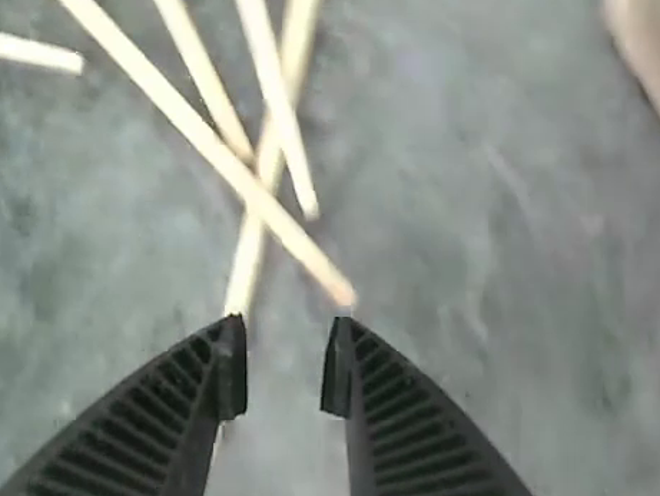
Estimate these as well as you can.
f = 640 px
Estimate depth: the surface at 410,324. 0.182m
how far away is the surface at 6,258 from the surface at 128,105 0.052m
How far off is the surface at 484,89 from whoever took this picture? 0.172m
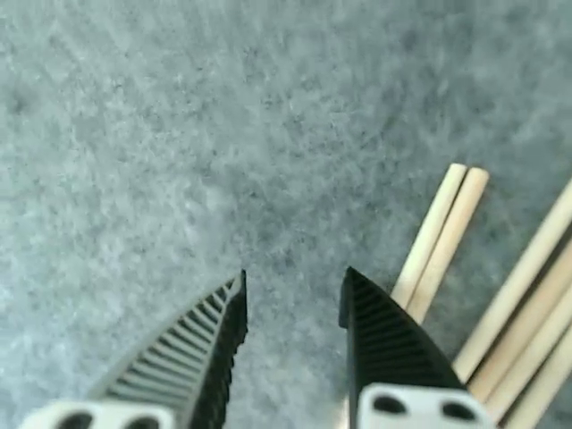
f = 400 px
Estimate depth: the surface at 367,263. 0.142m
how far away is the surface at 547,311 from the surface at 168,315 0.131m
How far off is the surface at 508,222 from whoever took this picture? 0.132m
